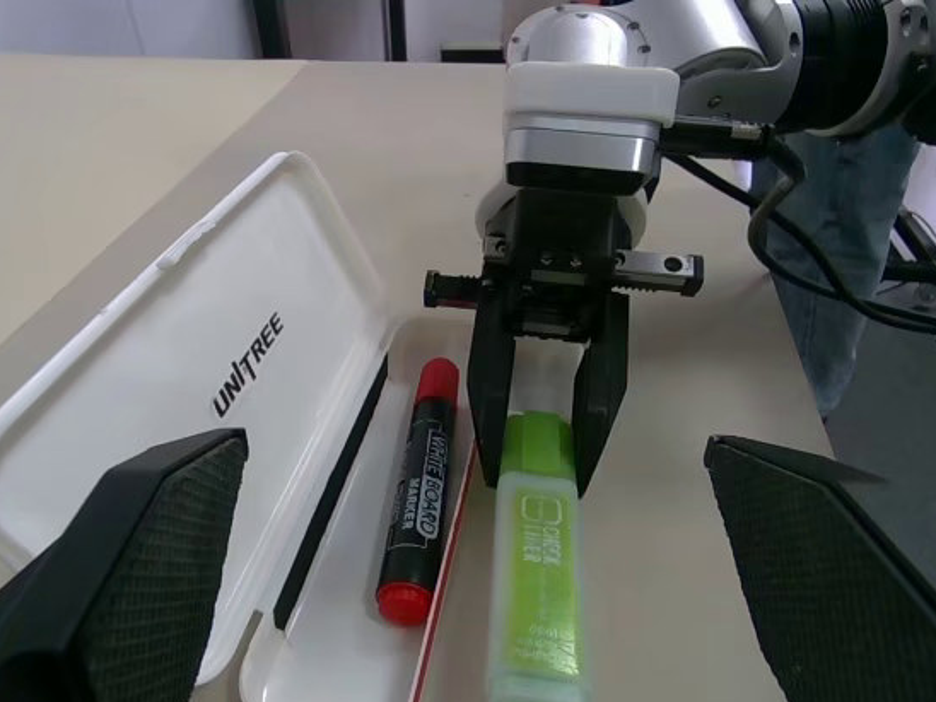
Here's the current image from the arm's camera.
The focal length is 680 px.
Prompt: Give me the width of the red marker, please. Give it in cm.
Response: 1.8 cm

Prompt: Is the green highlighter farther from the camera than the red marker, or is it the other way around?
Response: the red marker

